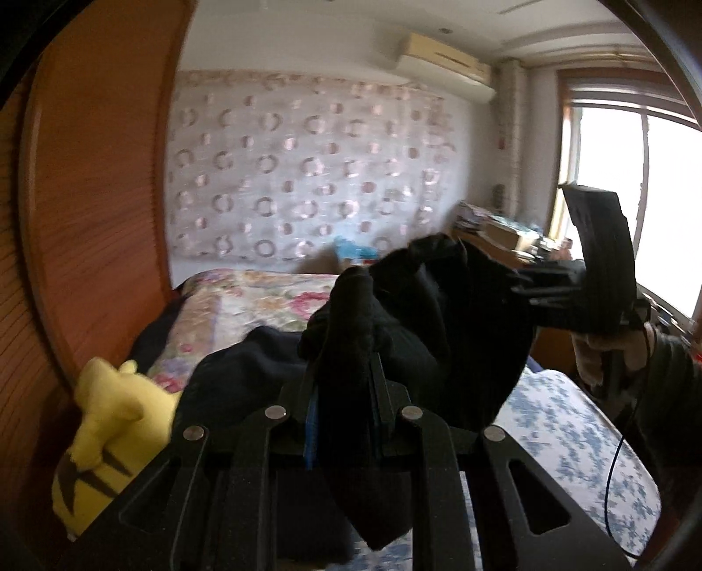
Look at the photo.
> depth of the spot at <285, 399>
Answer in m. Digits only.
0.08
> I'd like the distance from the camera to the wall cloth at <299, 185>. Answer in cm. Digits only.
178
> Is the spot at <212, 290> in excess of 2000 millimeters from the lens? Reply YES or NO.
NO.
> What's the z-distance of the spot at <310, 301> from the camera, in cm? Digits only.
117
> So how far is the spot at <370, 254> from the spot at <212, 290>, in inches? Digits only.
48
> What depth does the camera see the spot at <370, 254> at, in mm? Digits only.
1980
